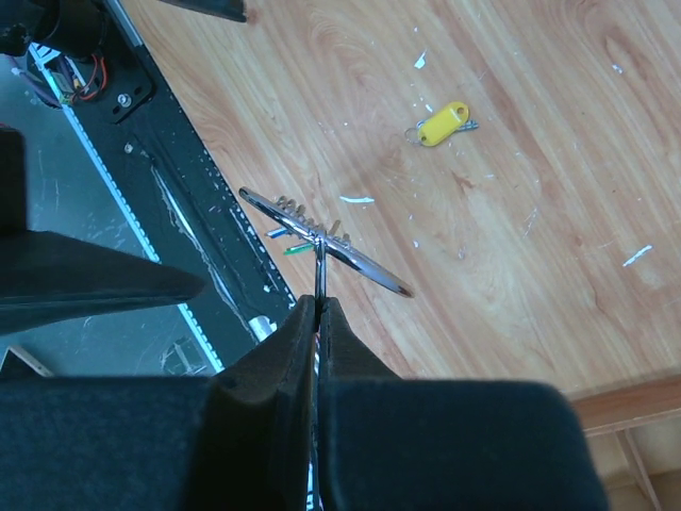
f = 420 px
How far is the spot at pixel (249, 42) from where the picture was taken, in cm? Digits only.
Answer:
41
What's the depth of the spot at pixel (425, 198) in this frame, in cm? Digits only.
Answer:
39
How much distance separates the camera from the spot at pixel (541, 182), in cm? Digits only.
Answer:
36
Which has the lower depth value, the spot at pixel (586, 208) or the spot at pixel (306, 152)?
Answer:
spot at pixel (586, 208)
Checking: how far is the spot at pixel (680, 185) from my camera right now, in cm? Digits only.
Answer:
34
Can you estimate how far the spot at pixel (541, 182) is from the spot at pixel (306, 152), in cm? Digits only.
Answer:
22
